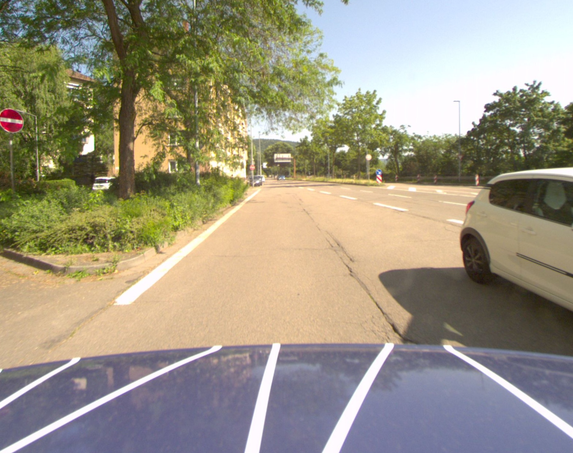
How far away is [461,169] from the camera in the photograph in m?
45.2

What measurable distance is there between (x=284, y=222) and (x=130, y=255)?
5926 mm

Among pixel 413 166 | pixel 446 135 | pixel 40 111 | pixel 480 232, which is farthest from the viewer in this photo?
pixel 413 166

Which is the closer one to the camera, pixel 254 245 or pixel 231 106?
pixel 254 245

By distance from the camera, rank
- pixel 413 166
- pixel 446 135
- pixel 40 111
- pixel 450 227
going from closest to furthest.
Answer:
1. pixel 450 227
2. pixel 40 111
3. pixel 446 135
4. pixel 413 166

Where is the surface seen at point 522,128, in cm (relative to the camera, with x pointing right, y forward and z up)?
(2458, 3455, 1032)

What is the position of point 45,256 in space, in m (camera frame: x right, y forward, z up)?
(-4.33, 5.99, -0.53)

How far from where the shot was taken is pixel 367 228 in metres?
9.93

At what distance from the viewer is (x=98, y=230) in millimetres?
6076

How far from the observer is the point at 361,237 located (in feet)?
28.2

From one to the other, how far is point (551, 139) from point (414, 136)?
27.4 meters

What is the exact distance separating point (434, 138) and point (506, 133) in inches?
525

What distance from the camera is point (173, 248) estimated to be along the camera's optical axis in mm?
6630

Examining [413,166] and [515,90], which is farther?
[413,166]

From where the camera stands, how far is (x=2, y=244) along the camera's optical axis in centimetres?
655

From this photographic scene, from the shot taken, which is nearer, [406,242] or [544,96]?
[406,242]

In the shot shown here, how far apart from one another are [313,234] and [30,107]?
41.6 m

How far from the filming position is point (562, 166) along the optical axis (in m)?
29.9

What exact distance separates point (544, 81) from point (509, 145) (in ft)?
23.5

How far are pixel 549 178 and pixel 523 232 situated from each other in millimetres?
34295

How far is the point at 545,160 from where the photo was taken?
105ft

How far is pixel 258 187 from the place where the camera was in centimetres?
3748

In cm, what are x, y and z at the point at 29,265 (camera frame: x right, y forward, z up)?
(-450, 585, -66)
